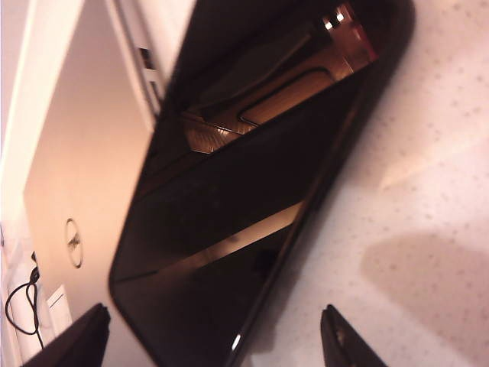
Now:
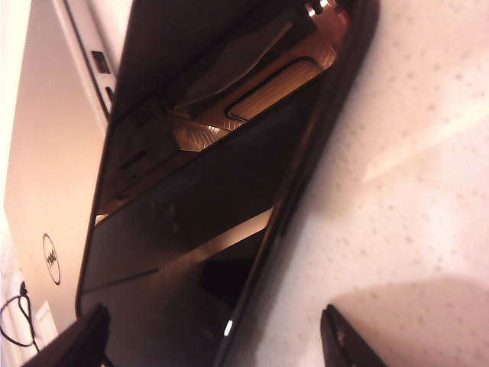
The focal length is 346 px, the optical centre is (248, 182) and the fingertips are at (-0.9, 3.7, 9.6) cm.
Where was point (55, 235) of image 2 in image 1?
[81, 219]
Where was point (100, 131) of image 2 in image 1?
[144, 121]
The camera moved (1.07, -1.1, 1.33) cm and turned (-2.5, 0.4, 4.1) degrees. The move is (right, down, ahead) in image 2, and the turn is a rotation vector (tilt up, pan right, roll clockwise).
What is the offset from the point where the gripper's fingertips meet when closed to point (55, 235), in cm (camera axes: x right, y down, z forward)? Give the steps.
In image 1: (81, 219)
Lens distortion: small
Corrected for the turn = (81, 219) rotated by (2.5, -0.4, -4.1) degrees = (81, 216)
Shift in x = 81 - 55 = 26 px
Pixels from centre = 81 - 248 = -167 px
Depth = (focal length · move right - pixels from centre · move ahead) / shift = (346 · 1.07 - (-167) · 1.33) / 26 = (370.22 - (-222.11)) / 26 = 592.33 / 26 = 22.8 cm
Right of the camera = (x - centre x) · depth / focal length = (55 - 248) · 22.8 / 346 = -12.7 cm
Down from the camera = (y - centre y) · depth / focal length = (235 - 182) · 22.8 / 346 = 3.5 cm
Offset = (right, down, depth) - fingertips = (-12.7, 3.5, 22.8) - (-0.9, 3.7, 9.6) = (-11.8, -0.2, 13.2) cm
If I closed now, would that point be between the fingertips? no
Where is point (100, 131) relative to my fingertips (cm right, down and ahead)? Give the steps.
In image 1: (144, 121)
Lens distortion: small
Corrected for the turn = (144, 121) rotated by (2.5, -0.4, -4.1) degrees = (136, 113)
Shift in x = 136 - 100 = 36 px
Pixels from centre = 136 - 248 = -112 px
Depth = (focal length · move right - pixels from centre · move ahead) / shift = (346 · 1.07 - (-112) · 1.33) / 36 = (370.22 - (-148.96)) / 36 = 519.18 / 36 = 14.4 cm
Right of the camera = (x - centre x) · depth / focal length = (100 - 248) · 14.4 / 346 = -6.2 cm
Down from the camera = (y - centre y) · depth / focal length = (131 - 182) · 14.4 / 346 = -2.1 cm
Offset = (right, down, depth) - fingertips = (-6.2, -2.1, 14.4) - (-0.9, 3.7, 9.6) = (-5.3, -5.8, 4.8) cm
If I closed now, would that point be between the fingertips? no
